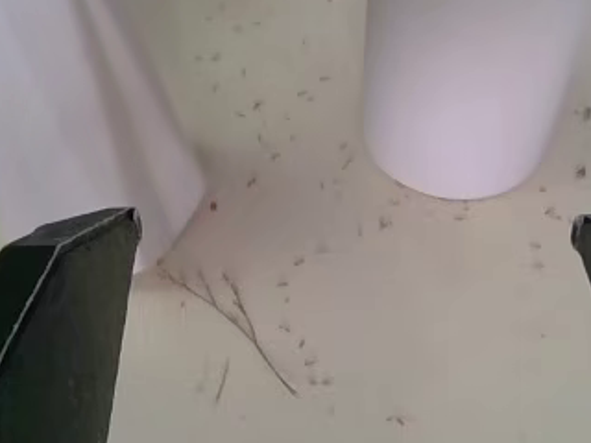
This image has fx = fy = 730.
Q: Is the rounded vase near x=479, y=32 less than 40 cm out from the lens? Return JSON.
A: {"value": true}
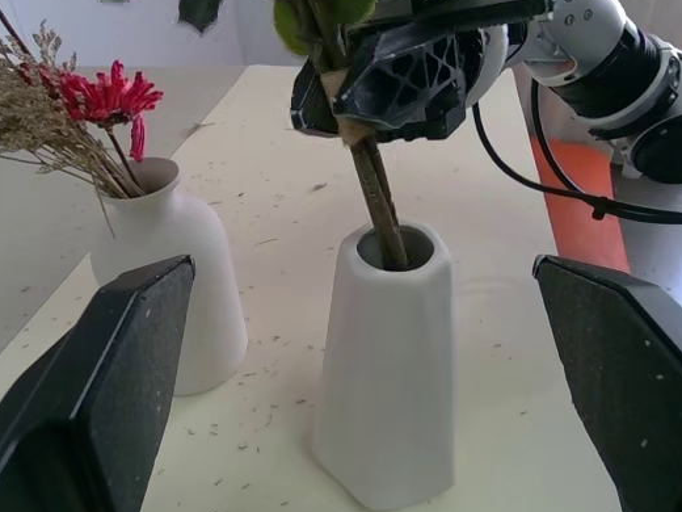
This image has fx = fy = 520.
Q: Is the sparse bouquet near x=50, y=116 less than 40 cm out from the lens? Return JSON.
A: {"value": true}
